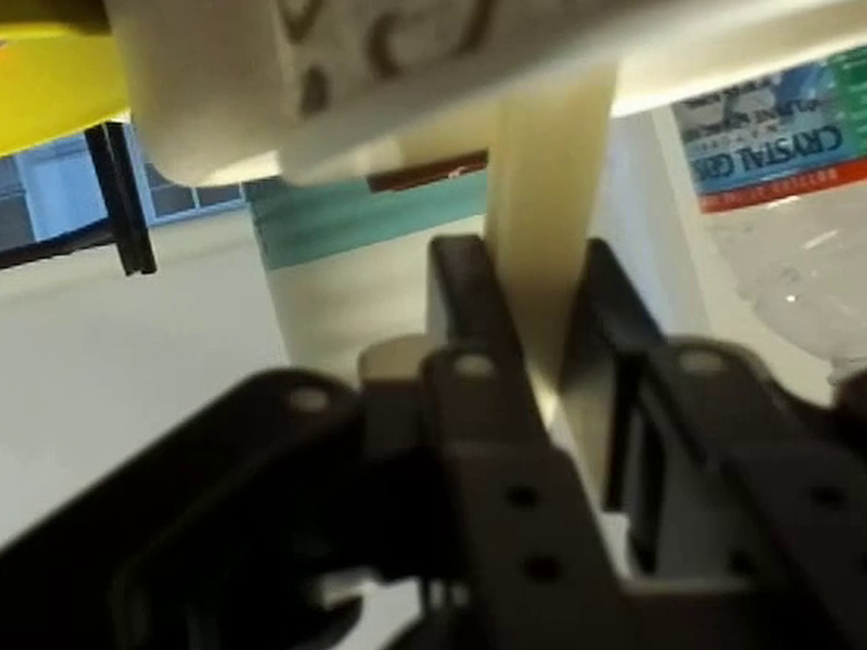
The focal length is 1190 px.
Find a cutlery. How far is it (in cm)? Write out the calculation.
Position in the image: (552, 165)
Opposite edges: (486, 231), (586, 245)
Apparent span = √((586 - 486)² + (245 - 231)²) = 101 px
Real span ≈ 1.2 cm
Distance from the camera = focal length · real span / apparent span = 1190 · 1.2 / 101 = 14.1 cm
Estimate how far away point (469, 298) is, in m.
0.147
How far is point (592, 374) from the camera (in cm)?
14.4
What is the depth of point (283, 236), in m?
0.452
